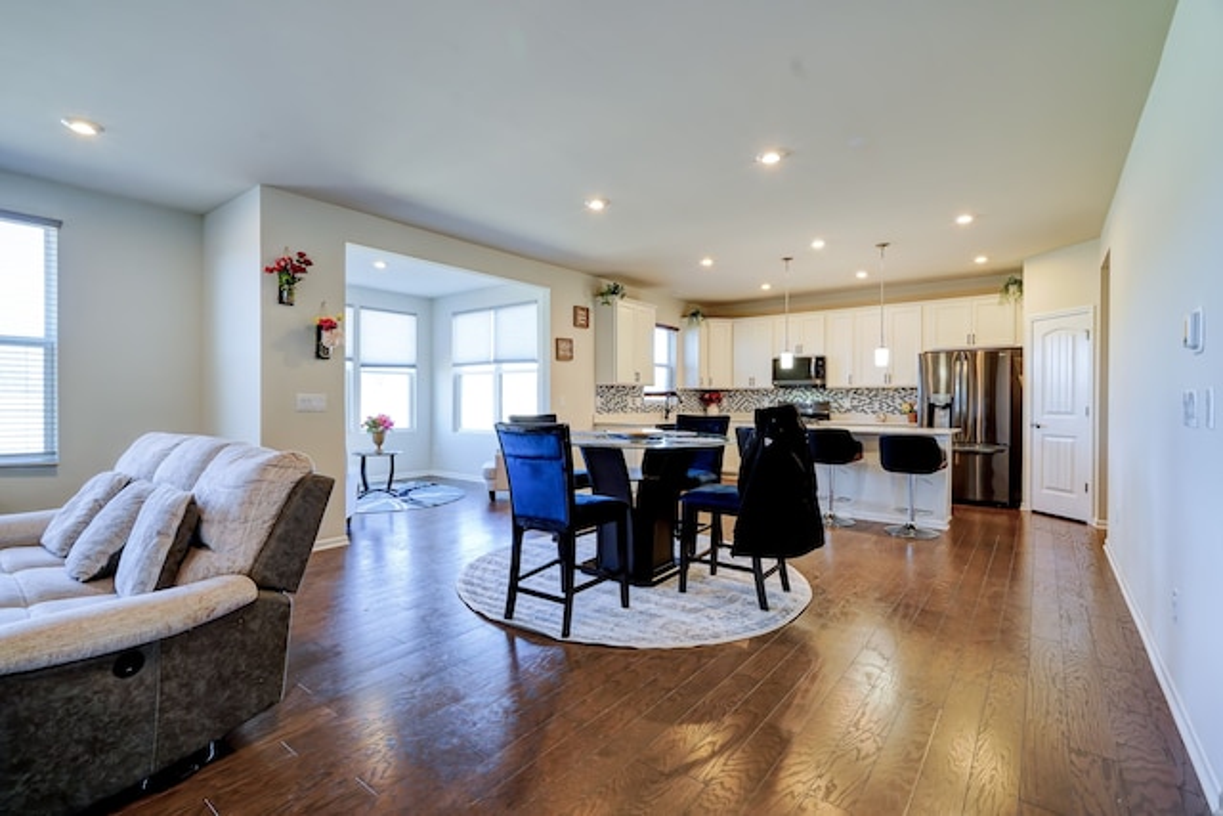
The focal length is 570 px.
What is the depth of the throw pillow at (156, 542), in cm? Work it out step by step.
Opposite edges: (179, 488), (131, 596)
True size ≈ 40.7 cm
Apparent size = √((179 - 131)² + (596 - 488)²) = 118 px
Distance = focal length · true size / apparent size = 570 · 40.7 / 118 = 196.6 cm
